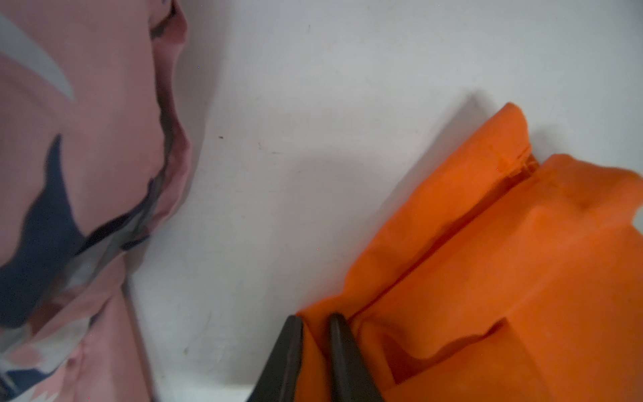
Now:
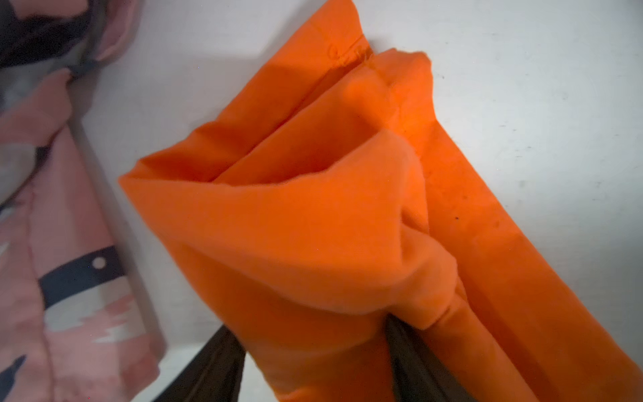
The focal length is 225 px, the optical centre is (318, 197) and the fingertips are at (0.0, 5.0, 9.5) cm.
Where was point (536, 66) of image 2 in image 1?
out of view
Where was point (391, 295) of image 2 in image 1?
out of view
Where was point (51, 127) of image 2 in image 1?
[106, 297]
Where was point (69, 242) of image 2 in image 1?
out of view
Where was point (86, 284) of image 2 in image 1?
out of view
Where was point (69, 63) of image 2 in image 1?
[126, 238]
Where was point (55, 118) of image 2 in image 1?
[111, 289]
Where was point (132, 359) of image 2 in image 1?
out of view
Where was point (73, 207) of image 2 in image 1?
[115, 382]
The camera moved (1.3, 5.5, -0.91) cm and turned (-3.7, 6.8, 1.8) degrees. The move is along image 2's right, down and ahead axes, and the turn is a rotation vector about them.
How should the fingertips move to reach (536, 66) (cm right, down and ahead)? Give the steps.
Match in image 1: out of view, so can't triangulate
Depth ≈ 11.6 cm
Right of the camera ≈ 11.3 cm
Down from the camera ≈ -6.4 cm
From the fingertips = (right, down, depth) - fingertips = (11.3, -6.4, 11.6) - (0.0, 5.0, 9.5) = (11.3, -11.4, 2.1) cm
Between the fingers? no
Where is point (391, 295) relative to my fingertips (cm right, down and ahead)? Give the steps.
Match in image 1: out of view, so can't triangulate
Depth ≈ 7.1 cm
Right of the camera ≈ 2.3 cm
Down from the camera ≈ 2.9 cm
From the fingertips = (right, down, depth) - fingertips = (2.3, 2.9, 7.1) - (0.0, 5.0, 9.5) = (2.3, -2.1, -2.4) cm
Between the fingers? no
